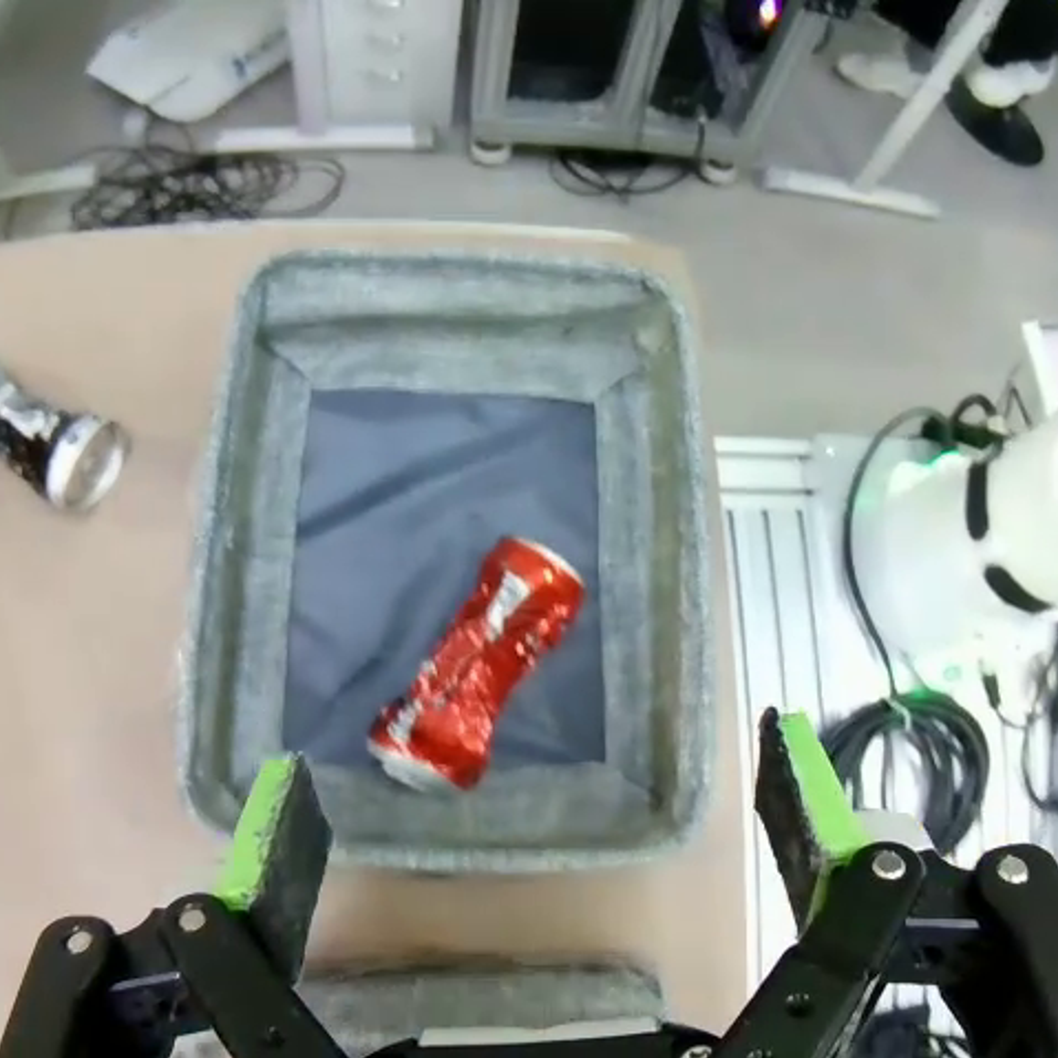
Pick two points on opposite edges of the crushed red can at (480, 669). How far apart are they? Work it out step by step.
True size ≈ 12.4 cm
Edges: (405, 782), (556, 556)
Size in pixels = √((556 − 405)² + (782 − 556)²) = 272 px
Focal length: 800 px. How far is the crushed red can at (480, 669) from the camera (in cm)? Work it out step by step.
Depth = focal length × true size / size in pixels = 800 × 12.4 / 272 = 36.5 cm
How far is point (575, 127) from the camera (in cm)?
145.4
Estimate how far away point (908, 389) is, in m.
1.507
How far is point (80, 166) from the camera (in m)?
1.454
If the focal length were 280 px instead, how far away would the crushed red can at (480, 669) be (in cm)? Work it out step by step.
Depth = focal length × true size / size in pixels = 280 × 12.4 / 272 = 12.8 cm
